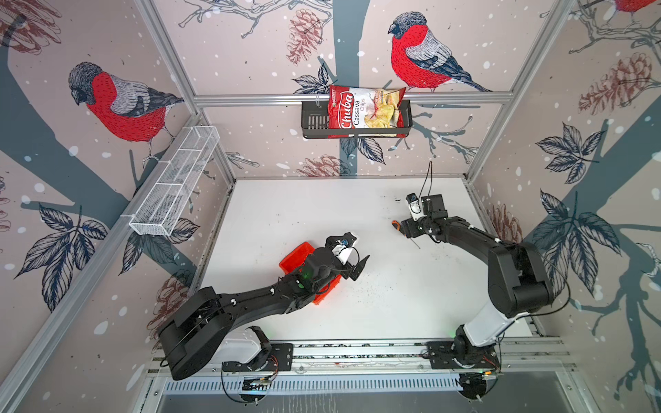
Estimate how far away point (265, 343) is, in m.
0.65
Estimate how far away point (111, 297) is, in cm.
62.8
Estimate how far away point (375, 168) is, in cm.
123.8
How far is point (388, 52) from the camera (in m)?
0.86
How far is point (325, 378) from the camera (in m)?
0.72
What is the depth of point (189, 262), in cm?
94.7
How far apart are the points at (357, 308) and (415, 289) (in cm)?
21.8
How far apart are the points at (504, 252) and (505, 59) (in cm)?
72.5
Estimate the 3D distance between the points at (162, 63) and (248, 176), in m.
0.57
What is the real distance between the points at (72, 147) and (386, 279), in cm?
92.8
